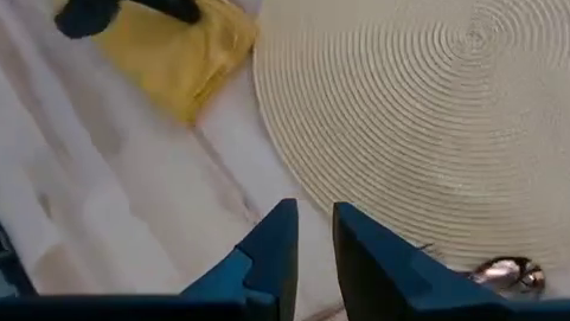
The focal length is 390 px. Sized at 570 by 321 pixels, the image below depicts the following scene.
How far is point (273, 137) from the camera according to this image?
347 mm

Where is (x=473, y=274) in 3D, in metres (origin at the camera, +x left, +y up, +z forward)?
(-0.143, -0.086, 0.294)

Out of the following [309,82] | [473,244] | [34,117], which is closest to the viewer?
[473,244]

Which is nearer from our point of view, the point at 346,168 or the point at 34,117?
the point at 346,168

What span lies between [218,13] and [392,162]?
22.0 cm

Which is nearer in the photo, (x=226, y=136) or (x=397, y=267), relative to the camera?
(x=397, y=267)

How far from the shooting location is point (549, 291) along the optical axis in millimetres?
282

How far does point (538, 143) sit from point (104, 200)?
388 millimetres

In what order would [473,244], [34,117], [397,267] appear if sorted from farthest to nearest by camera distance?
[34,117] → [473,244] → [397,267]

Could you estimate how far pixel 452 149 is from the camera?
0.31m

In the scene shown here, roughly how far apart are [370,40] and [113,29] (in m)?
0.27

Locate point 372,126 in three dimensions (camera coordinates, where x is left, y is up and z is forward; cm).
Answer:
(-7.4, 2.9, 32.7)

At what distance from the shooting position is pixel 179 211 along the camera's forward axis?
360 millimetres

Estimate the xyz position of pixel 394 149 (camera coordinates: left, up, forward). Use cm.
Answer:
(-9.0, 0.9, 32.0)

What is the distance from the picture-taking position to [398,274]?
65 millimetres

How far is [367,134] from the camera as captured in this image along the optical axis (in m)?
0.33

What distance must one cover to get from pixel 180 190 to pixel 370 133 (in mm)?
182

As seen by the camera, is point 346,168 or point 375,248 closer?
point 375,248

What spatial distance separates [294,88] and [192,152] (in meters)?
0.11

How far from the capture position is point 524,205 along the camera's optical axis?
0.29 metres

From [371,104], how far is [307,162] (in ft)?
0.24

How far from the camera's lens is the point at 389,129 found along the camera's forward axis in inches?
12.72

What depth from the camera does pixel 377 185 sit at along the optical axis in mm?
320
